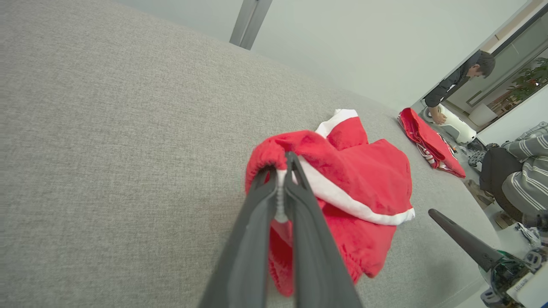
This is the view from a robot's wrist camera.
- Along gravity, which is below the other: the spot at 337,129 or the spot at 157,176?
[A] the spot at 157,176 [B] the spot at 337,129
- [A] the spot at 157,176
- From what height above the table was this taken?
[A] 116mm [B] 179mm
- [B] 179mm
